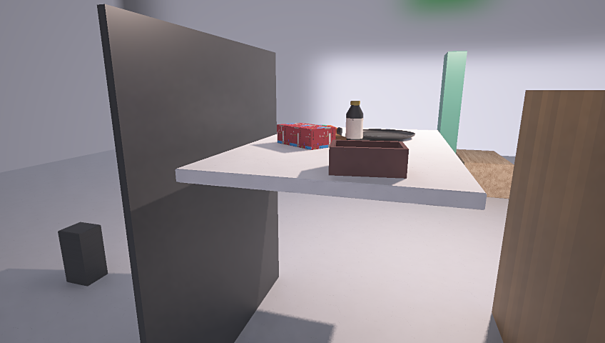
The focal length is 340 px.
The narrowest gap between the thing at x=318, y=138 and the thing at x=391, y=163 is 0.191 metres.
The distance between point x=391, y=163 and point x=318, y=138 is 0.343 metres.
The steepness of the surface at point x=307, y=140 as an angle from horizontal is 90°.
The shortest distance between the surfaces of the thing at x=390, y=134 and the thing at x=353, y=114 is 0.030 metres.
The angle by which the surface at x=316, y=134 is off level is 90°.
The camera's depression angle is 14°.
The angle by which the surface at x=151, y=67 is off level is 90°.
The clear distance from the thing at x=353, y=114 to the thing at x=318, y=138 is 0.079 metres.
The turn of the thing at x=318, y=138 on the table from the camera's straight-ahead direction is 39°.
